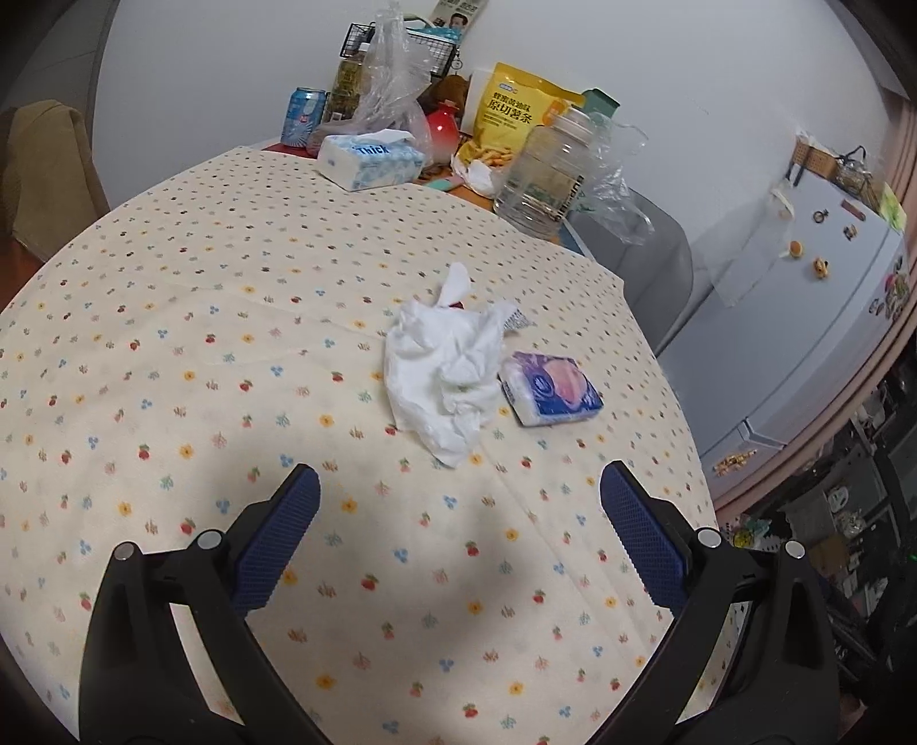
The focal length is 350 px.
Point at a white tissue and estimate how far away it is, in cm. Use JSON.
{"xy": [447, 384], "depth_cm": 19.6}
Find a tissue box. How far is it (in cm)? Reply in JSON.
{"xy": [355, 161], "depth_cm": 38.2}
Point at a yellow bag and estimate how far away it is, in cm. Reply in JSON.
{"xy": [517, 102], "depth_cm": 58.4}
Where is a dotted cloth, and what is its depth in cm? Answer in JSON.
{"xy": [199, 348], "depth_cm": 17.6}
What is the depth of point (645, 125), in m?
0.74
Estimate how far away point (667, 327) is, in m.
0.95
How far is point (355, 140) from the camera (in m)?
0.38
